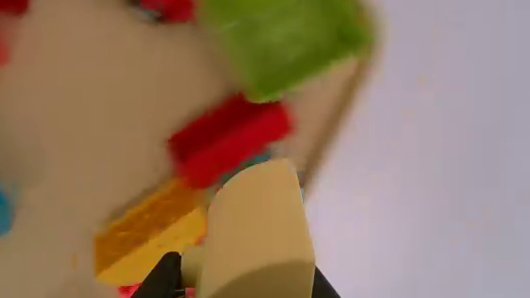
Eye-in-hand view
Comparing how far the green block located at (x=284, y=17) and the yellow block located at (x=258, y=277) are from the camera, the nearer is the yellow block.
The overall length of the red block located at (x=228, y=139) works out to 6.2cm.
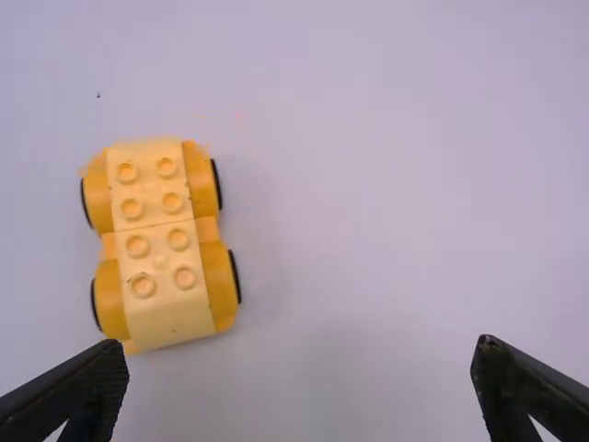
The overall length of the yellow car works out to 8.7cm.
